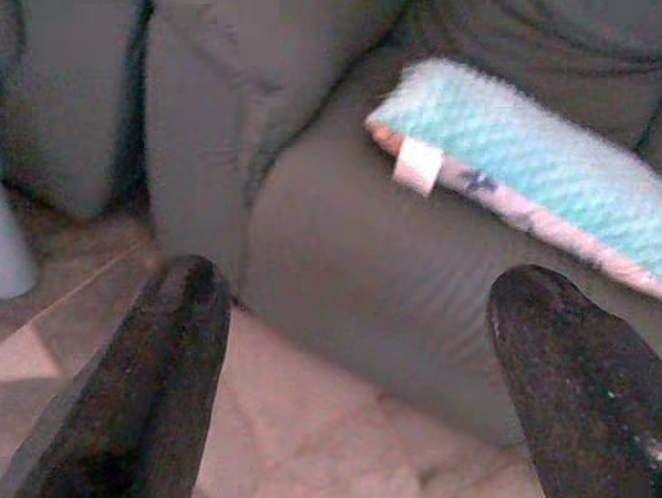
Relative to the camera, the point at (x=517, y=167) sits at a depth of 55.3 cm.
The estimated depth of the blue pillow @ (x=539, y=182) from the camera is 55.5 cm.
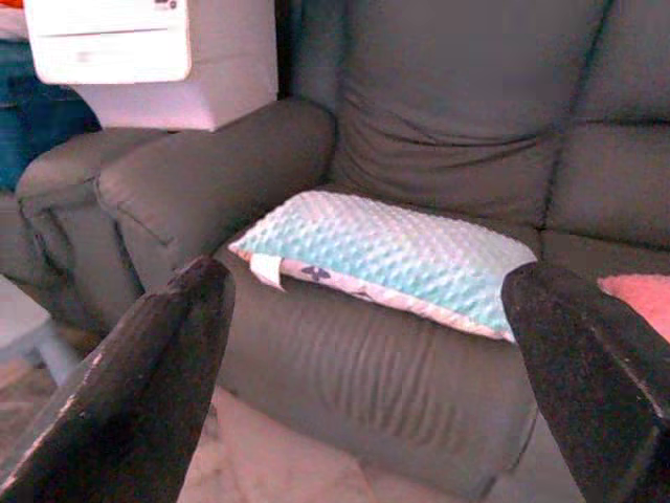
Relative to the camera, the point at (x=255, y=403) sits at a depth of 79.9 cm.
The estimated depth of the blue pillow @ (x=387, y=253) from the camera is 56.8 cm.
